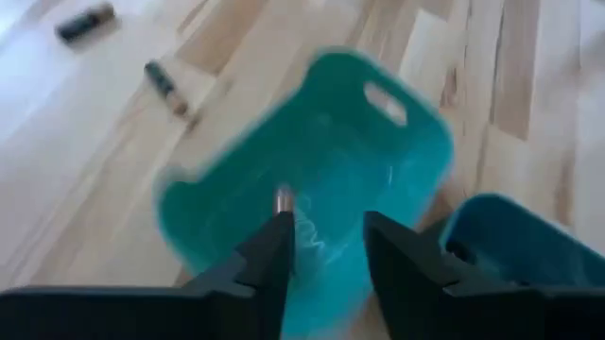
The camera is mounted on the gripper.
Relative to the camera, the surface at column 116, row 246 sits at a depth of 18.3 cm.
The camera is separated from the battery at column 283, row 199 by 20.9 cm.
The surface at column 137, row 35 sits 23.5 cm from the camera.
